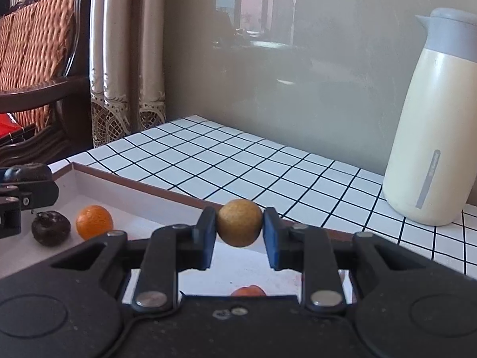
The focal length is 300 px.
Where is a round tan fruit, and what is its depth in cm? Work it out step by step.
Location: (239, 223)
Opposite edges: (239, 198), (239, 247)
Size in the image = 247 - 198 = 49 px
True size ≈ 2.3 cm
Depth = focal length × true size / size in the image = 300 × 2.3 / 49 = 14.1 cm
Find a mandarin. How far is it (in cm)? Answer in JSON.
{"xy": [94, 222], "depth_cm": 25.6}
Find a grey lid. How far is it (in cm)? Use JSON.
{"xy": [462, 34], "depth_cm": 25.2}
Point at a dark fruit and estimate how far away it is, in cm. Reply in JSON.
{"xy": [51, 227], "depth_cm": 24.5}
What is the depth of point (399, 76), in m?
0.419
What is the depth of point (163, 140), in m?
0.523
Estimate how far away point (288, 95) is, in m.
0.545
